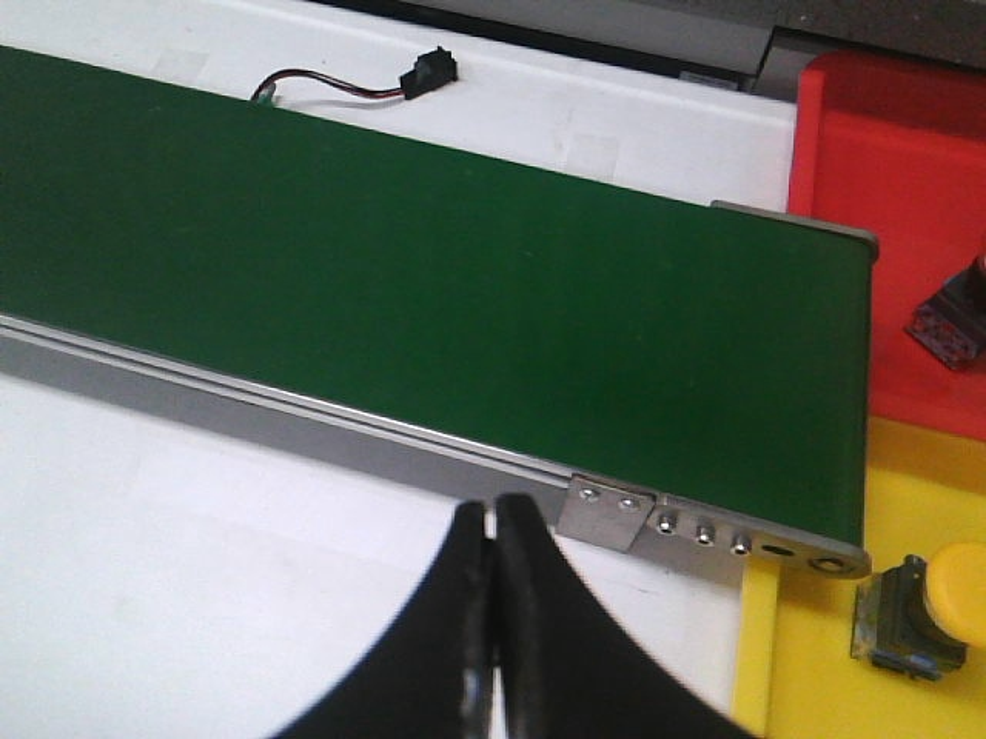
Which direction and how far sideways to align the fingertips with the yellow button in mm? Return JSON. Use signs: + is right.
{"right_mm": 162}
Homework: given the wrist camera view, must the robot's hand move up or down to point directly at the yellow button? Return JSON.
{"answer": "down"}
Determine if the end effector, advanced 300 millimetres along its pointing direction, would still be short of the yellow button. Return JSON.
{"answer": false}
